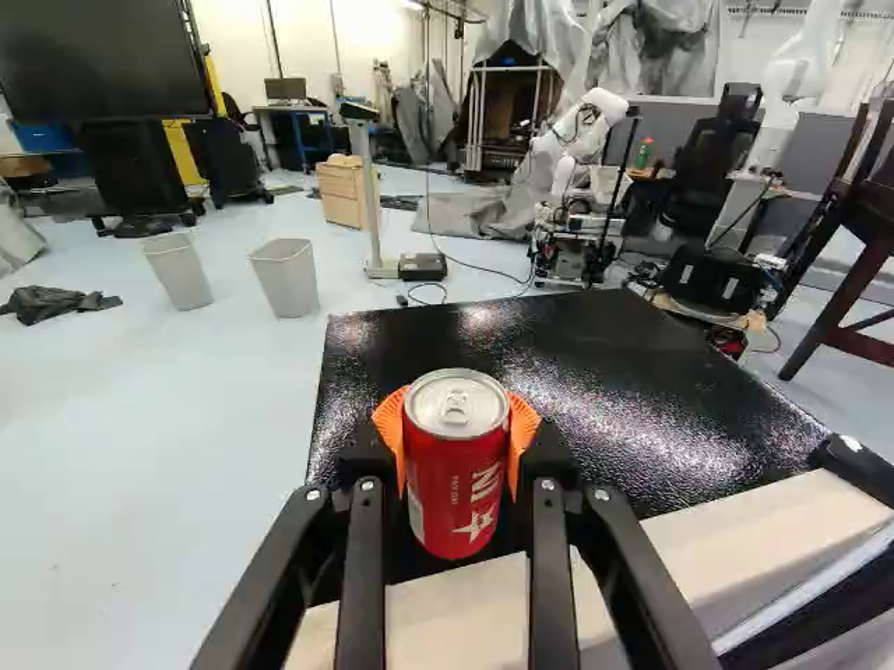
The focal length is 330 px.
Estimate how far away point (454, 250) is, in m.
2.945
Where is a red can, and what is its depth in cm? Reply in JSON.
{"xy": [457, 482], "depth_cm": 16.9}
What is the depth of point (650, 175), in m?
2.140
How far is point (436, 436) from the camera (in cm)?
15.8
